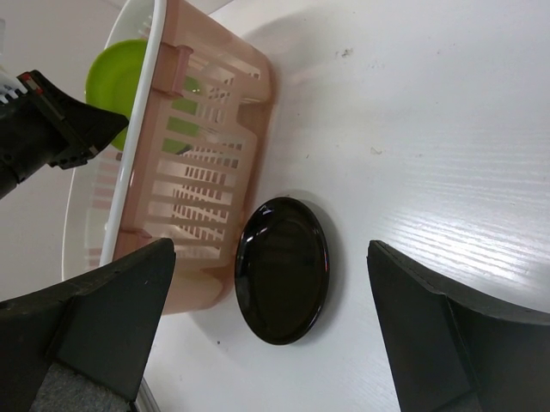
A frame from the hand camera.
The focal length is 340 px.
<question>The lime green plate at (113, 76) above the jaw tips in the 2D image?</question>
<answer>Yes</answer>
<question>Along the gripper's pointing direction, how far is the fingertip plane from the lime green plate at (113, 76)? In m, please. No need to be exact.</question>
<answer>0.31 metres</answer>
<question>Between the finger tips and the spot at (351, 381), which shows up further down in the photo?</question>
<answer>The spot at (351, 381)</answer>
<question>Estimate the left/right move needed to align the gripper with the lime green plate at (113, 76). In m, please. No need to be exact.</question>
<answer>Left by 0.21 metres</answer>
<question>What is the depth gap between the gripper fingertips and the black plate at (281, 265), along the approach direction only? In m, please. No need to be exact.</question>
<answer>0.10 metres</answer>
